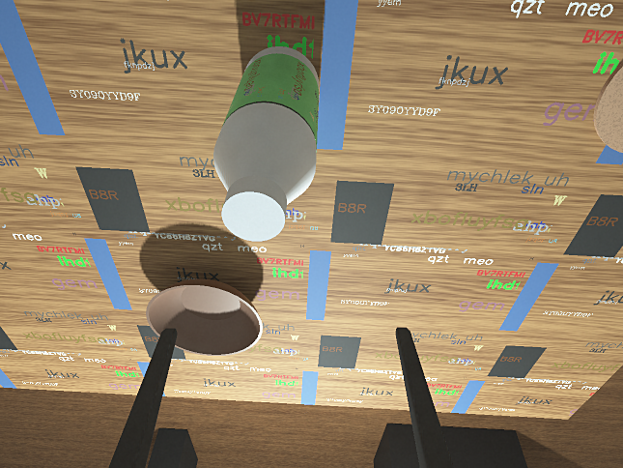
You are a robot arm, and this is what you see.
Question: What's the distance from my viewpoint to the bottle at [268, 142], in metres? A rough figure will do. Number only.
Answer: 0.21

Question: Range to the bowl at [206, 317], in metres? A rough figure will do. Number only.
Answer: 0.50

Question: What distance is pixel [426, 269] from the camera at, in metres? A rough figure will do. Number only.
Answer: 0.44

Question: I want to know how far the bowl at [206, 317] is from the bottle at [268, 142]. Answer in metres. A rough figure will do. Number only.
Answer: 0.34

